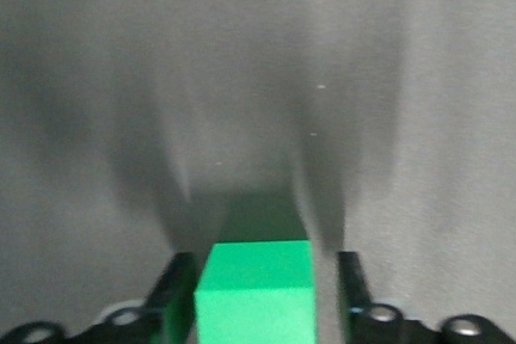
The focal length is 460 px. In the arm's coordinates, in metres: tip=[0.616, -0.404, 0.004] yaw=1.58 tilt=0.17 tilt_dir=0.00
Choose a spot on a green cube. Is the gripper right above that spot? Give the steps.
Green cube: at (257, 315)
Where the gripper would land: (267, 297)
Error right in the image ~ 0.000 m
Error up in the image ~ 0.013 m, after correcting for the viewing angle (in raw pixels, the point is below the landing spot)
Image right, in the arm's axes = (cos(yaw), sin(yaw)) = (cos(1.58), sin(1.58)) = (-0.009, 1.000)
Image up, in the arm's axes = (-sin(yaw), cos(yaw)) = (-1.000, -0.009)
Move = error right * image right + error up * image up = 0.000 * (-0.009, 1.000) + 0.013 * (-1.000, -0.009) = (-0.013, 0.000) m
Goal = tip + move = (0.616, -0.404) + (-0.013, 0.000) = (0.603, -0.404) m
Length of the move = sqrt((-0.013)**2 + 0.000**2) = 0.013 m
Lined up (within 0.02 m)? 0.013 < 0.02, so yes
